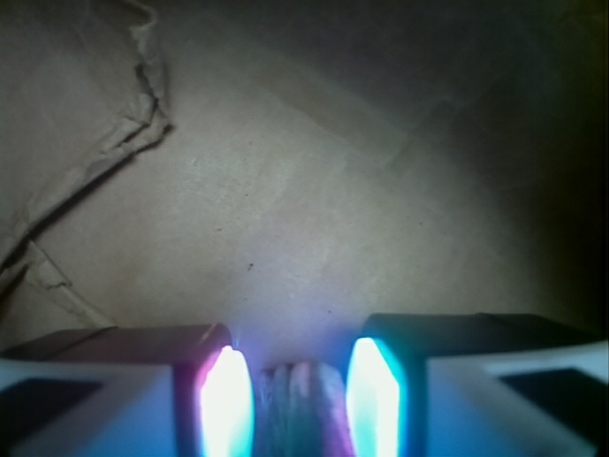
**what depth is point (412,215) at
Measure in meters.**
0.066 m

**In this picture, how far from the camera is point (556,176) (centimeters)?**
7.1 cm

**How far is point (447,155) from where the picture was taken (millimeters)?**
68 mm

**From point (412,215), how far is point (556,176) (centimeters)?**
3.8 cm

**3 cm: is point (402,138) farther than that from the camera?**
yes

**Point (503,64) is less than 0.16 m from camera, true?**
yes

